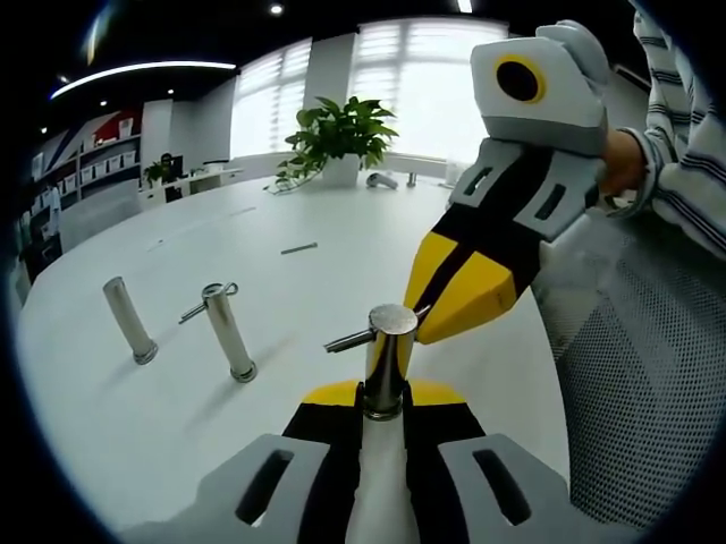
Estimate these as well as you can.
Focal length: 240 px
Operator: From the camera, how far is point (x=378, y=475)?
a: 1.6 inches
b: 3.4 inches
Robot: b
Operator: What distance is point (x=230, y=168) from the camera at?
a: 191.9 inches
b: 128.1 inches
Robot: b
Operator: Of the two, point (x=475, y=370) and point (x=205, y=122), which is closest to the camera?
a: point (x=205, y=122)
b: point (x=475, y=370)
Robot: b
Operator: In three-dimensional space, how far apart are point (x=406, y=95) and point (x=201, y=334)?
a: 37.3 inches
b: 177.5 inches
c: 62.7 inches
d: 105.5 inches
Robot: d
